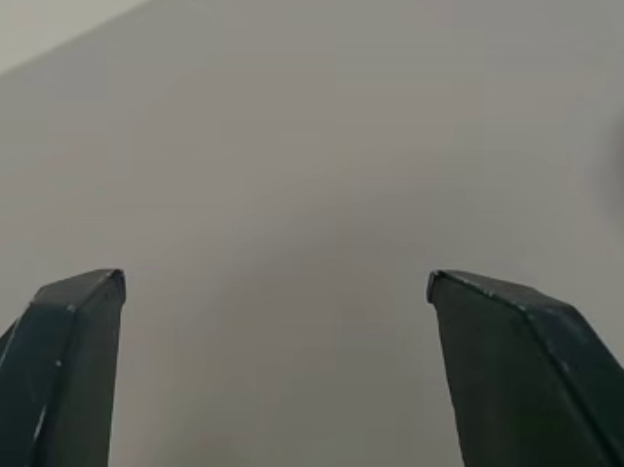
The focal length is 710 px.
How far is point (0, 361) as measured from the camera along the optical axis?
6.7cm

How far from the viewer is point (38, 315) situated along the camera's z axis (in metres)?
0.073

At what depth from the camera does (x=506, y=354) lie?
0.082 m

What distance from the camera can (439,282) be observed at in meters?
0.110

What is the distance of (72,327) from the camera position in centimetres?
7.1

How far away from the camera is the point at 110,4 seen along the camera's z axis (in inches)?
14.03

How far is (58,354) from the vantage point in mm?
67
